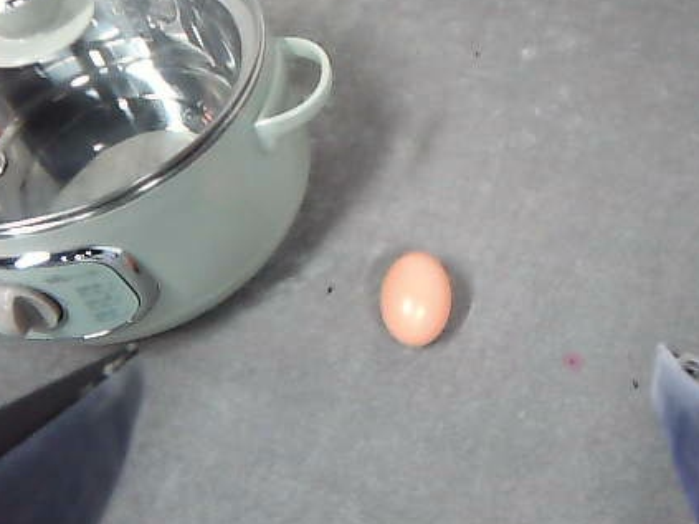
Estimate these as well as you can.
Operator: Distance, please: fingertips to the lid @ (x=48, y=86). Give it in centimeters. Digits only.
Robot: 44.3
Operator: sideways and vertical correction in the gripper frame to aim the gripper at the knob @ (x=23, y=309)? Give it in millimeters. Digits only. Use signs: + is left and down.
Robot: +202, +109
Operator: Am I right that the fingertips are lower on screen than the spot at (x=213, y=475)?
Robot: no
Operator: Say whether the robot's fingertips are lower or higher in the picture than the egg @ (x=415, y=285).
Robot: lower
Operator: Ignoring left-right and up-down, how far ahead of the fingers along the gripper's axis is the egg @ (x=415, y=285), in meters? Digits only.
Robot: 0.276
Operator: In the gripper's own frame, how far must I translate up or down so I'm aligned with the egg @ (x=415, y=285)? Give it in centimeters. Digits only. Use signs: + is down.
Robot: +11.8
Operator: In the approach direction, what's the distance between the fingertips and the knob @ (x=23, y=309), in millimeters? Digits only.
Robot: 230
